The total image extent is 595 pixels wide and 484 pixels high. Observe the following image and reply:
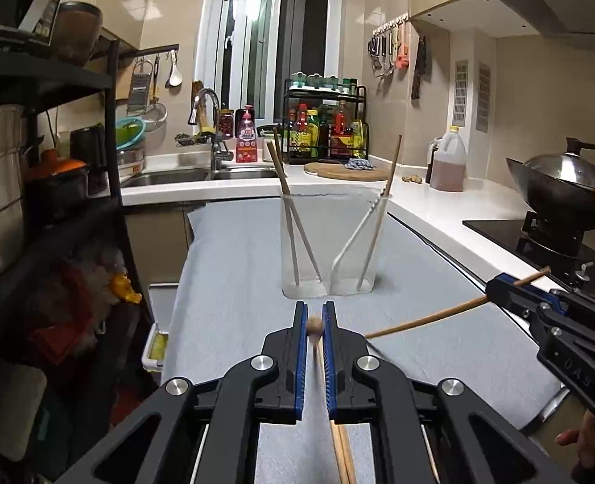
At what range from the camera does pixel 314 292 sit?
401mm

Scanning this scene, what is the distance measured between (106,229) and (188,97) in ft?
2.604

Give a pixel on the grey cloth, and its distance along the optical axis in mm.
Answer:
(235, 289), 414 mm

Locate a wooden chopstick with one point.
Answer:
(314, 324)

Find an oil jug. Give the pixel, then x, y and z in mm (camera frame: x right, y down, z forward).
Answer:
(447, 164), at (539, -283, 858)

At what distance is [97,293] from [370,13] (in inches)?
68.31

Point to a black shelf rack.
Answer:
(47, 84)

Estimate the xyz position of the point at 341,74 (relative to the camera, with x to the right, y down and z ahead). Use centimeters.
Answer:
(22.5, -89.8, 126.4)

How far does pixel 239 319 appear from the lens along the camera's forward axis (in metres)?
0.350

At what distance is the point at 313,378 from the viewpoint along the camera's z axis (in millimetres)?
264

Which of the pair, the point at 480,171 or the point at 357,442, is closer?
the point at 357,442

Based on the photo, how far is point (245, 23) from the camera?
1136 millimetres

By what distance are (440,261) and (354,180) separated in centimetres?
52.8

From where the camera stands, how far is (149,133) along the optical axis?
1.173 metres

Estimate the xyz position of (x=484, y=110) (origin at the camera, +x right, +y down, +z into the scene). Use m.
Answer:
(0.751, -0.541, 0.828)

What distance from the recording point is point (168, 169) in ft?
3.947

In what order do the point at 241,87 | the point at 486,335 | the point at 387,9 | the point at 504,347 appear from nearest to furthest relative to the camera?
the point at 504,347 → the point at 486,335 → the point at 387,9 → the point at 241,87

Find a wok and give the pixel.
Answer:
(556, 177)

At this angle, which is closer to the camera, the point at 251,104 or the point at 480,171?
the point at 480,171

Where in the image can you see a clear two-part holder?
(331, 244)

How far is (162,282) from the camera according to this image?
0.906 m

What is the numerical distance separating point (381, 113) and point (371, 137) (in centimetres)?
14.6

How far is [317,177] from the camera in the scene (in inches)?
38.18
